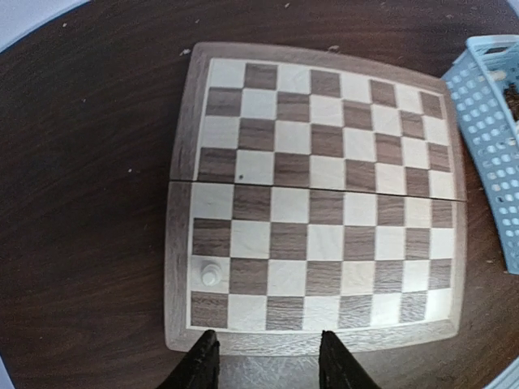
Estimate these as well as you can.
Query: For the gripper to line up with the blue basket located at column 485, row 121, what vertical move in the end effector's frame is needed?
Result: 7.5 cm up.
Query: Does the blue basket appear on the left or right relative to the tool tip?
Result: Right.
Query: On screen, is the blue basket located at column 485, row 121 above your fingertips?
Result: Yes.
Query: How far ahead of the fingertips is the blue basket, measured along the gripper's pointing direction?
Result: Around 18.0 cm.
